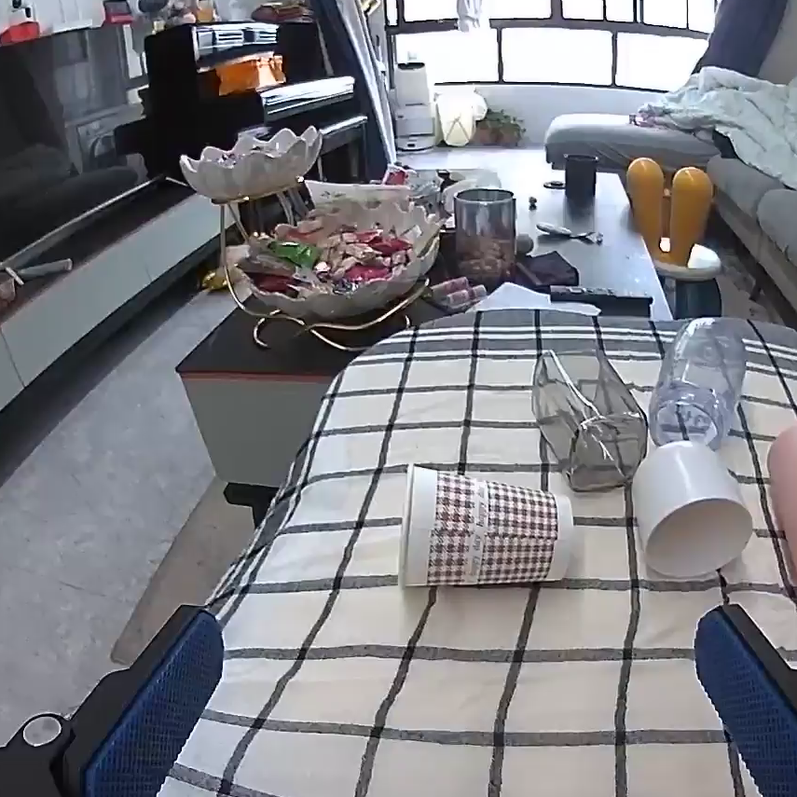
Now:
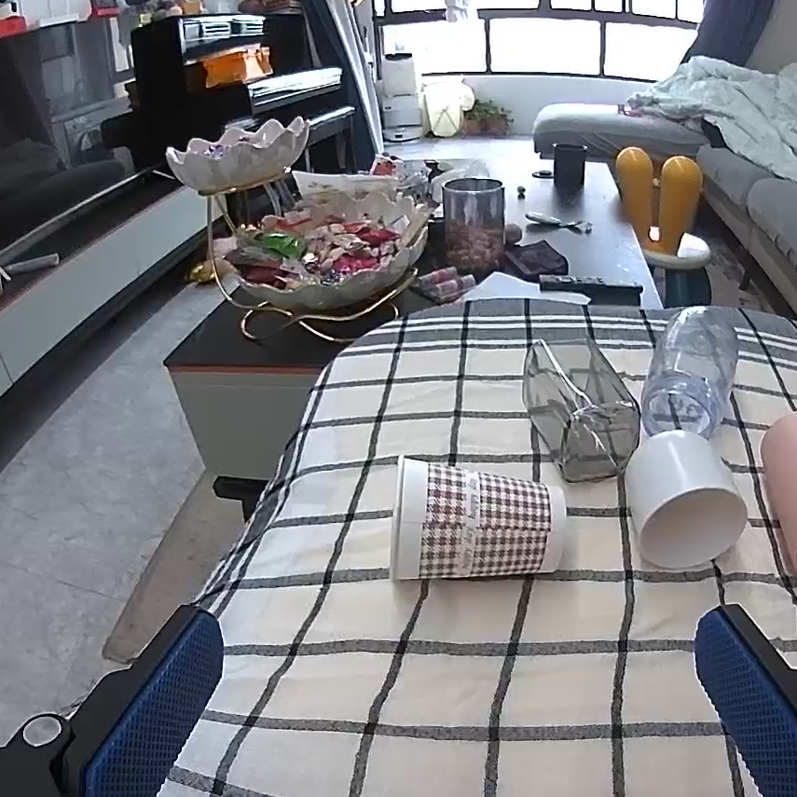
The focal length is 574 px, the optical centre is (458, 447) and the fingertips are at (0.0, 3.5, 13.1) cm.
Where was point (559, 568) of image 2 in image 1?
[565, 577]
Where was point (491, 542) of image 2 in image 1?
[499, 550]
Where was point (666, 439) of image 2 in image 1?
[674, 449]
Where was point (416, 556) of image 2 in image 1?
[424, 563]
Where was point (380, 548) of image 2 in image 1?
[389, 555]
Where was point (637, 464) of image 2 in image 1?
[644, 474]
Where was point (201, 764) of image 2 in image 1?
[208, 765]
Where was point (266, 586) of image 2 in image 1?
[276, 591]
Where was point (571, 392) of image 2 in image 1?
[580, 403]
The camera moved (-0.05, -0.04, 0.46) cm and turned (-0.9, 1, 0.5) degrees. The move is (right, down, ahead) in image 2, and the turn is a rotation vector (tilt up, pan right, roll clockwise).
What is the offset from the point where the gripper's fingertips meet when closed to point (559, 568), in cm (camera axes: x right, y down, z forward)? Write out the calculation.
Same point in image 1: (565, 577)
Lens distortion: small
Without the rotation = (565, 577) rotated by (0.9, -1, -0.5) degrees = (555, 566)
Disparity in x = 555 - 559 = -4 px, too small to triangulate
Depth by eye ~ 33.8 cm
Right of the camera ~ 6.1 cm
Down from the camera ~ 7.3 cm
Offset = (right, down, depth) - fingertips = (6.1, 7.3, 33.8) - (0.0, 3.5, 13.1) = (6.1, 3.8, 20.7) cm
Between the fingers? no
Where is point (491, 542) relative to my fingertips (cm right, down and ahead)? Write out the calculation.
Same point in image 1: (499, 550)
Lens distortion: small
Without the rotation = (499, 550) rotated by (0.9, -1, -0.5) degrees = (490, 540)
Disparity in y = 540 - 542 = -2 px, too small to triangulate
Depth by eye ~ 29.8 cm
Right of the camera = (x - centre x) * depth / focal length = (491 - 458) * 29.8 / 574 = 1.7 cm
Down from the camera = (y - centre y) * depth / focal length = (542 - 447) * 29.8 / 574 = 4.9 cm
Offset = (right, down, depth) - fingertips = (1.7, 4.9, 29.8) - (0.0, 3.5, 13.1) = (1.7, 1.4, 16.7) cm
Between the fingers? no
